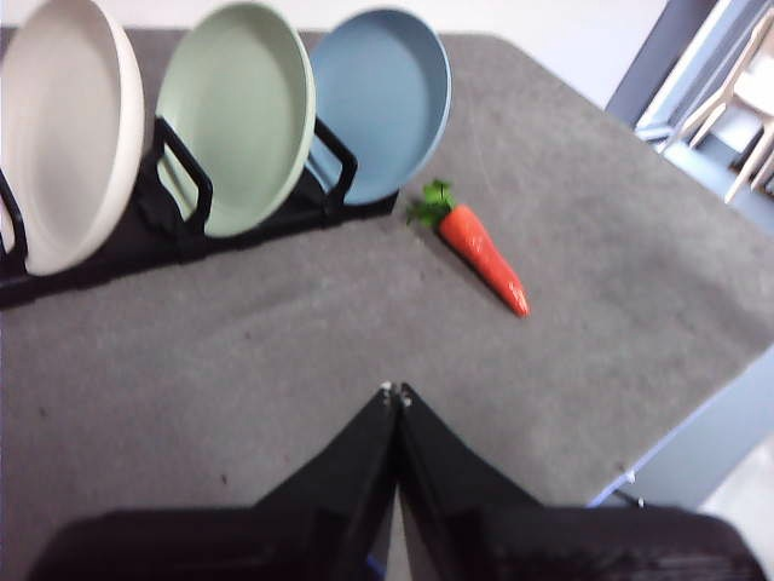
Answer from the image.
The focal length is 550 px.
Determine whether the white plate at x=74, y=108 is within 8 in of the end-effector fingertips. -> Nope.
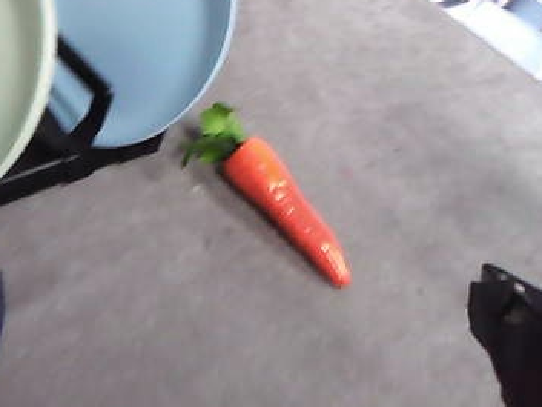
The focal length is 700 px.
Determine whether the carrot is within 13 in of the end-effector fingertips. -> Nope.
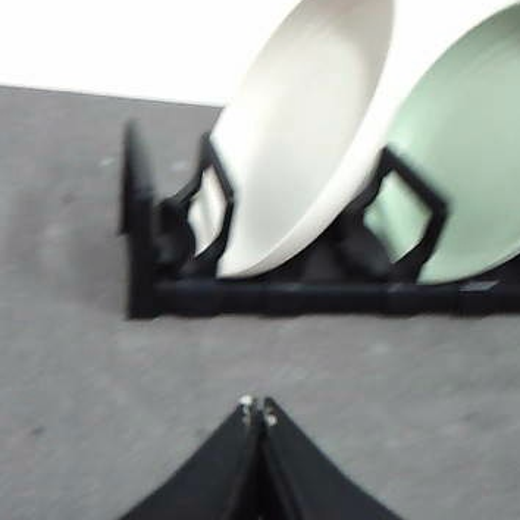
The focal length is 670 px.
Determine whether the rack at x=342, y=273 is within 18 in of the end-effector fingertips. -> Yep.
